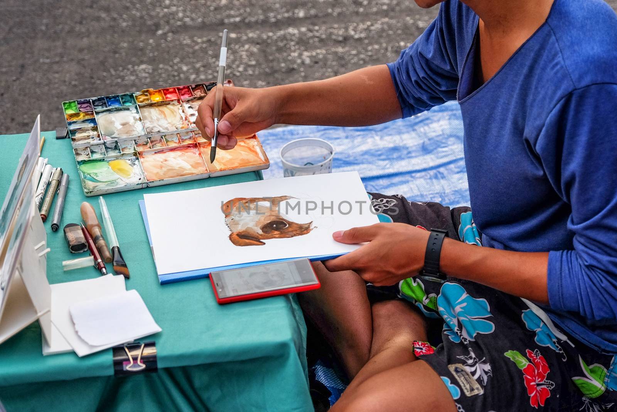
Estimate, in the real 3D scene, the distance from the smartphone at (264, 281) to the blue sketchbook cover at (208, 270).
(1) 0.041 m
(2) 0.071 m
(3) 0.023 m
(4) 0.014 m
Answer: 2
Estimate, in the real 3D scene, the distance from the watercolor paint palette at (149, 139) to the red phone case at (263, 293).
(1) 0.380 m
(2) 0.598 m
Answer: 1
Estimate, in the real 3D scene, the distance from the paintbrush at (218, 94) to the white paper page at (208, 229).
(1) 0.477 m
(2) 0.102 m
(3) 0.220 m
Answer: 3
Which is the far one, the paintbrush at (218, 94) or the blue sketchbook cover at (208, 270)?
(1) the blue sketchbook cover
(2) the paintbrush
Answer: 2
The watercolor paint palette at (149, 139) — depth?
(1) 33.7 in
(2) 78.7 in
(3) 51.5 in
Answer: 3
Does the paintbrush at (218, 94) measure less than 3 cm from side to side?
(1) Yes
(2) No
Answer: 1
